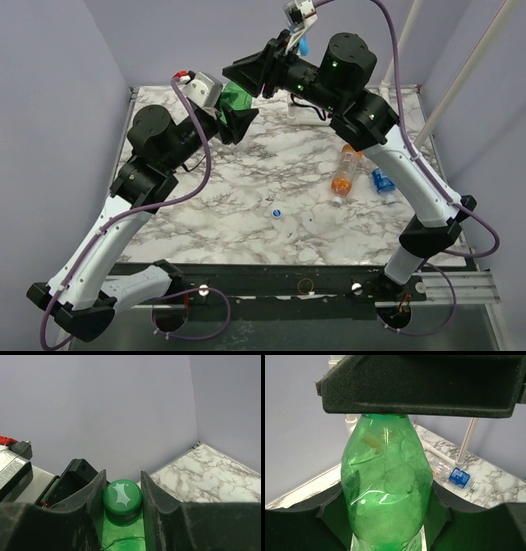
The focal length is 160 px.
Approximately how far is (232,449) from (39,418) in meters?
0.805

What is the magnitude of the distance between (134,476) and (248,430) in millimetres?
537

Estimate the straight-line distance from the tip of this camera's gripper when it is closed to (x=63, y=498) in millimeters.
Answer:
77

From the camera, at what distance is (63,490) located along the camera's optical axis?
17.2 cm

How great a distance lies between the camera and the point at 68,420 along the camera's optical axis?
0.567m

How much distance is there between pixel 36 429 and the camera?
534 mm

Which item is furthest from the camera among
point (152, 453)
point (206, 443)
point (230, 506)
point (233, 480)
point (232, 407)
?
point (206, 443)

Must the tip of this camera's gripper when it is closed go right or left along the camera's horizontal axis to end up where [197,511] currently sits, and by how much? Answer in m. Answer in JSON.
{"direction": "right", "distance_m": 0.019}

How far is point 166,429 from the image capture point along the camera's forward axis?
787mm

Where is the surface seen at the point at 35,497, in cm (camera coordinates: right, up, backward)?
(-9.9, -4.5, -16.3)

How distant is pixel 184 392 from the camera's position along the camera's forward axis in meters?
0.726

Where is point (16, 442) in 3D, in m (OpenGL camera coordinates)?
(-0.108, 0.011, -0.147)

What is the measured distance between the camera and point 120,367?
1.829ft

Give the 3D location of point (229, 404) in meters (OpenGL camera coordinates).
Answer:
(0.383, 0.196, -0.622)

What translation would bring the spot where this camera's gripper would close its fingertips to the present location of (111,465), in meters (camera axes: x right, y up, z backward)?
(-0.086, -0.031, -0.594)

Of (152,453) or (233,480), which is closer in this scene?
(233,480)

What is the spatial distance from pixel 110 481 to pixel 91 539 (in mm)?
709

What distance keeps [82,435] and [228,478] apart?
0.639 meters

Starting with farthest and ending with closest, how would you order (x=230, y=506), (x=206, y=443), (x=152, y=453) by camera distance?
(x=206, y=443) → (x=152, y=453) → (x=230, y=506)

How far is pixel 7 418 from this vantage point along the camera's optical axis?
48.6cm

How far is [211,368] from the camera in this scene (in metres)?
0.603

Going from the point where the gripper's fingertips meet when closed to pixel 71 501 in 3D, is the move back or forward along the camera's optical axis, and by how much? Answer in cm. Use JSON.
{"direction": "back", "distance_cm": 6.7}

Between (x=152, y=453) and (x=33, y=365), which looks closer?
(x=33, y=365)

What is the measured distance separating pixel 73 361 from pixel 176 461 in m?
0.642

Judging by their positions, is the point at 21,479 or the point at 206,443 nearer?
the point at 21,479

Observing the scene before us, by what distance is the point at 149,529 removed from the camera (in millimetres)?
86

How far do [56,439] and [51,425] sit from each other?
53 mm
